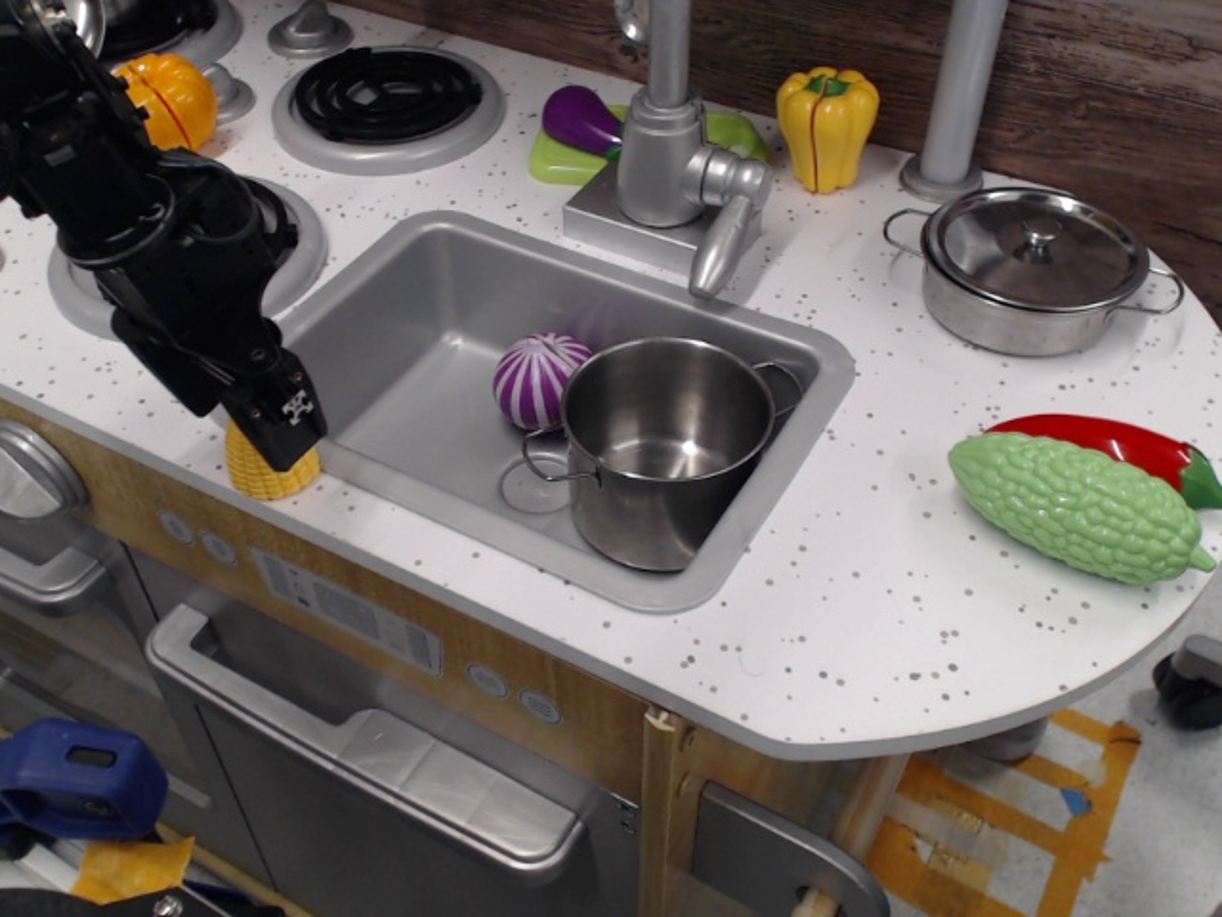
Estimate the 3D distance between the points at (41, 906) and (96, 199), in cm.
20.8
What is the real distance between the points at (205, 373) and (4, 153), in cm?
12.4
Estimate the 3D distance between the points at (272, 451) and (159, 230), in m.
0.09
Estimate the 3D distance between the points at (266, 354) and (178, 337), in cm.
3.5
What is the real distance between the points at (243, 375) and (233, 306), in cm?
2.5
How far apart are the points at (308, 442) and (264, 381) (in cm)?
4.8
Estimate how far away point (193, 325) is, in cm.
40.1
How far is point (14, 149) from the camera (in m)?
0.35
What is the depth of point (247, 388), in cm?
40.2
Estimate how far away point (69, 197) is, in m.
0.35
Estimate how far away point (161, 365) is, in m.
0.45
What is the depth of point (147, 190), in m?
0.38
